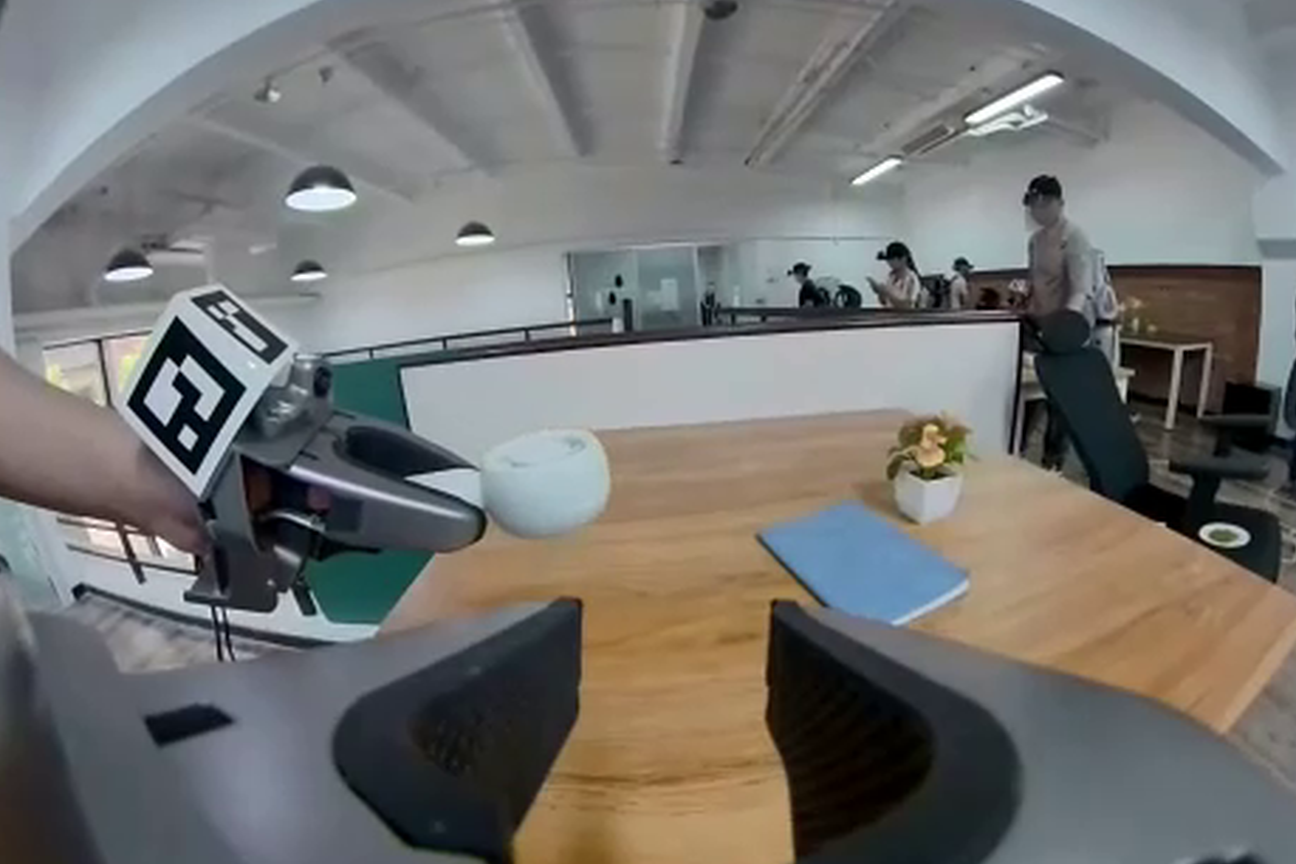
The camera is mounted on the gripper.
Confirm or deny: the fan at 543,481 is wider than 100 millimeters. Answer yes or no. no
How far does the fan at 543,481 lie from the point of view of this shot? 0.216 meters
